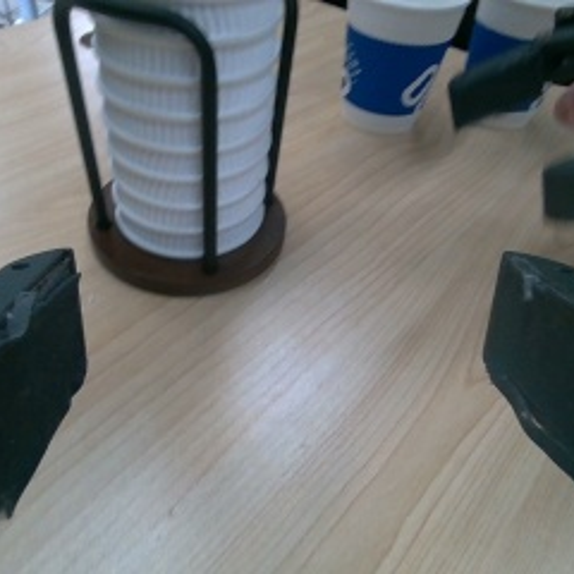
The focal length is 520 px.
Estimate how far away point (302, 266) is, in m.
0.277
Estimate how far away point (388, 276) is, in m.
0.277
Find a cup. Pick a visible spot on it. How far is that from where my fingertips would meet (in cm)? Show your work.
Where the fingertips would meet: at (299, 296), depth: about 11.2 cm
Cup: at (400, 34), depth: about 32.5 cm
Forward = object depth - fingertip depth = 32.5 - 11.2 = 21.3 cm
Right of the fingertips: about 8.3 cm
Down from the fingertips: about -16.1 cm
Distance = sqrt(forward^2 + right^2 + down^2) = sqrt(21.3^2 + 8.3^2 + (-16.1)^2) = 28.0 cm
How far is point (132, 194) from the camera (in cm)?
24.1
